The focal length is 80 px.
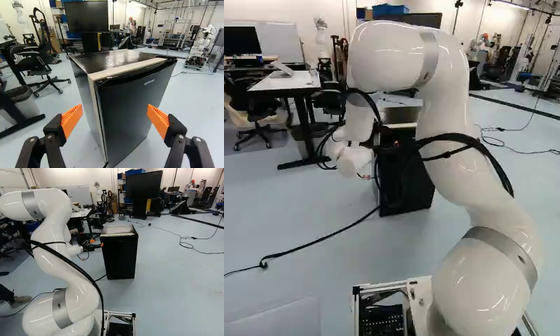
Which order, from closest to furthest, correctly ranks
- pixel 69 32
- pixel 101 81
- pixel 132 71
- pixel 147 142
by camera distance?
pixel 101 81, pixel 132 71, pixel 147 142, pixel 69 32

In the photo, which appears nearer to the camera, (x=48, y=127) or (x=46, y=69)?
(x=48, y=127)

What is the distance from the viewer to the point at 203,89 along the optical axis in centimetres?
168.4

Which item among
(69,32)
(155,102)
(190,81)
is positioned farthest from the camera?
(69,32)

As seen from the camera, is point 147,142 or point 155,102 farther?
point 147,142

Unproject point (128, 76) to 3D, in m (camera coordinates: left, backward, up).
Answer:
(-0.048, -0.300, 0.041)

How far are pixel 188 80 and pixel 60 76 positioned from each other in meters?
3.18

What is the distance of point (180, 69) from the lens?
2664 millimetres

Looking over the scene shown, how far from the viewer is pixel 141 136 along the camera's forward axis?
2.314ft

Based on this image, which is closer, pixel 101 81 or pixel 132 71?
pixel 101 81

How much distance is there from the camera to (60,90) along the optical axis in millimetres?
1494

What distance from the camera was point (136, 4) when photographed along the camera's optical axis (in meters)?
6.17

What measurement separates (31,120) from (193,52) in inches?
153.79

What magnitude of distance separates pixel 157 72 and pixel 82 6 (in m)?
3.20

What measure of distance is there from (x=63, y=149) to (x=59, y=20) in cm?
429.7

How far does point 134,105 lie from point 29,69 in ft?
5.21

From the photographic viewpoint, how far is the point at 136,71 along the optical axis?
1.054ft

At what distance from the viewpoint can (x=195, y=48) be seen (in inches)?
92.72

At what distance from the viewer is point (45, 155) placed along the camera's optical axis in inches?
28.37

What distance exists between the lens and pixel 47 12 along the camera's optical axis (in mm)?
3274

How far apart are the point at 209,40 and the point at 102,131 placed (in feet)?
10.76

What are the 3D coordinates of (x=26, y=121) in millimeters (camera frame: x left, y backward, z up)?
(1031, -939, -396)

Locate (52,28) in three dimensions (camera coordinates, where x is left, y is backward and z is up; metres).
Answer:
(2.850, -3.675, 2.673)
